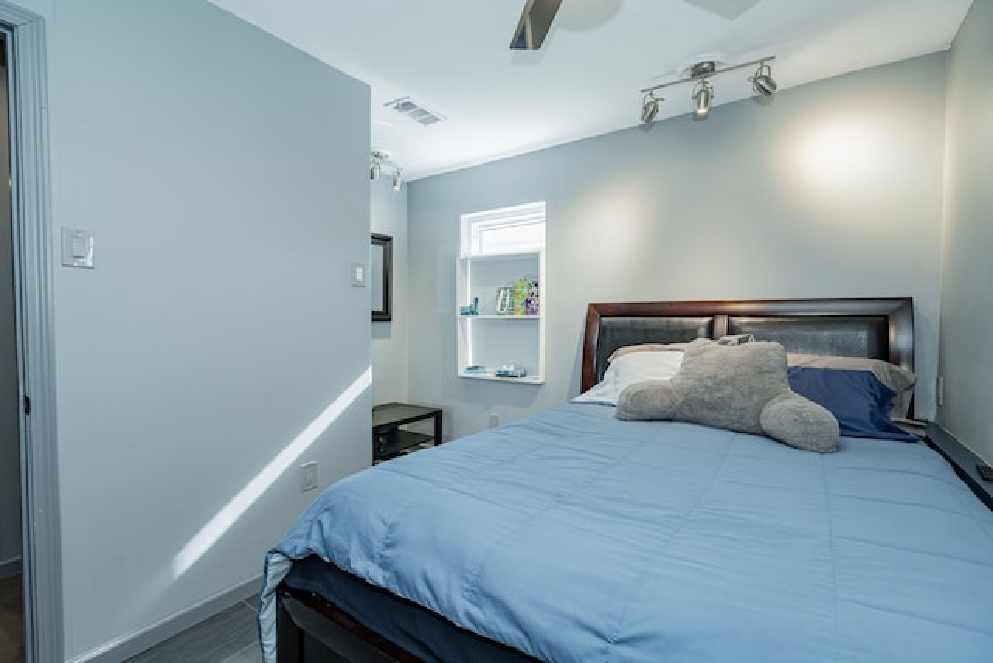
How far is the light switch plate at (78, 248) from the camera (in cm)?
151.7
